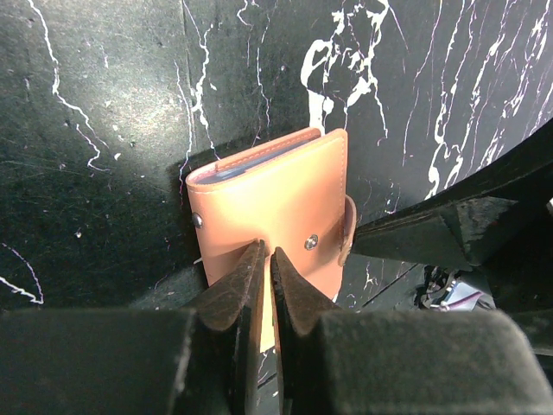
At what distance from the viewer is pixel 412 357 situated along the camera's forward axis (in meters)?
0.03

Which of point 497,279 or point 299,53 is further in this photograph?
point 497,279

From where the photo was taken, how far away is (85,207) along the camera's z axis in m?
0.11

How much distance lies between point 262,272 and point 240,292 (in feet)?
0.14

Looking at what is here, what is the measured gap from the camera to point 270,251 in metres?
0.15

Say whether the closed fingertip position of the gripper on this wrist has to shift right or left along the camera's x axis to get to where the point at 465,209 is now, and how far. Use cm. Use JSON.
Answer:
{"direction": "right", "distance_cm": 9.1}

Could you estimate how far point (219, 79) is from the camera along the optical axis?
0.398 feet

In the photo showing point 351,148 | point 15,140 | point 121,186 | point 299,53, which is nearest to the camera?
point 15,140

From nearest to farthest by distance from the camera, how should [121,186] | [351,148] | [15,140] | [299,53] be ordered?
[15,140] → [121,186] → [299,53] → [351,148]

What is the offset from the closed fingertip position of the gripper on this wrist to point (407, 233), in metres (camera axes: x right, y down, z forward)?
(0.070, -0.007, 0.018)

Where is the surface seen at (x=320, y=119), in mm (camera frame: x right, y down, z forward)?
(25, -44, 165)

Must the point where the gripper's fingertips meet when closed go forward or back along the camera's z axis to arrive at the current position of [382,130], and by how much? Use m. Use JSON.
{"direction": "forward", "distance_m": 0.054}

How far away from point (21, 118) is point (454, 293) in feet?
1.58

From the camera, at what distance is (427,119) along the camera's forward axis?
23.5cm

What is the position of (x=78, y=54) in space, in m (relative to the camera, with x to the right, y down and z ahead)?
(-0.052, -0.042, 0.091)

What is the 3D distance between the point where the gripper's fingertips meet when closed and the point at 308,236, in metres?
0.03

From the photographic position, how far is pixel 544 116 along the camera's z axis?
442mm

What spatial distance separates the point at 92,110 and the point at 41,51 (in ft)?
0.06

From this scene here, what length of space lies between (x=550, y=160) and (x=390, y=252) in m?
0.08

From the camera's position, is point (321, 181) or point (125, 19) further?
point (321, 181)

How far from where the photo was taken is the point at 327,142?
0.15 m

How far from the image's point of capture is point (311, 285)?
96mm

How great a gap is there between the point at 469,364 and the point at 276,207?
114 millimetres

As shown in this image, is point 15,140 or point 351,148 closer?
point 15,140

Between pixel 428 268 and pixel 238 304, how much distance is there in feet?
1.16

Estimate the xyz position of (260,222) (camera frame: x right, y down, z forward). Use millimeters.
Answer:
(-4, 5, 139)

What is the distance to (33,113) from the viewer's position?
0.09m
